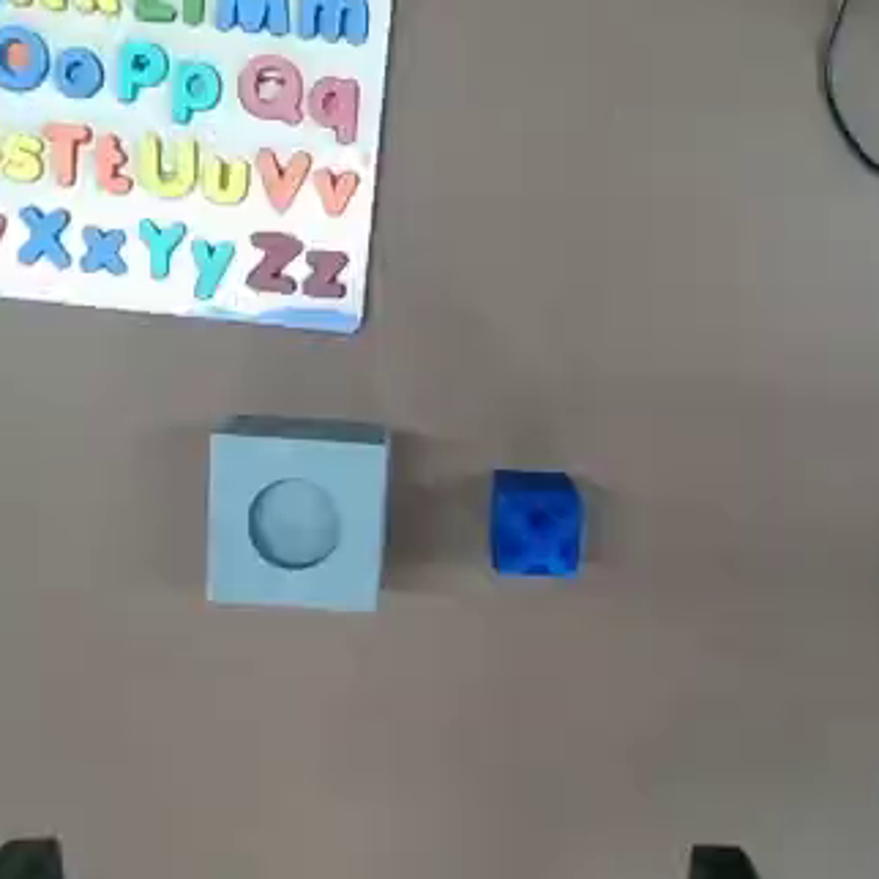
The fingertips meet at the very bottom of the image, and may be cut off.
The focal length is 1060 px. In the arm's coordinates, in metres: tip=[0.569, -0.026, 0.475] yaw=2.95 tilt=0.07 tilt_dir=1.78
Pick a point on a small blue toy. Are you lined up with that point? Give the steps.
Small blue toy: pixel (539, 509)
Spot straight below the gripper: (416, 450)
Error right in the picture ≈ 0.065 m
Error up in the picture ≈ -0.022 m
Picture right, in the arm's axes = (cos(yaw), sin(yaw)) = (cos(2.95), sin(2.95)) = (-0.982, 0.190)
Picture up, in the arm's axes = (-sin(yaw), cos(yaw)) = (-0.190, -0.982)
Move = error right × picture right + error up × picture up = 0.065 × (-0.982, 0.190) + (-0.022) × (-0.190, -0.982) = (-0.060, 0.034) m
Target = tip + move = (0.569, -0.026) + (-0.060, 0.034) = (0.509, 0.008) m
Distance to move = √((-0.060)² + 0.034²) = 0.069 m
Lined up (within 0.02 m)? 0.069 ≥ 0.02, so no
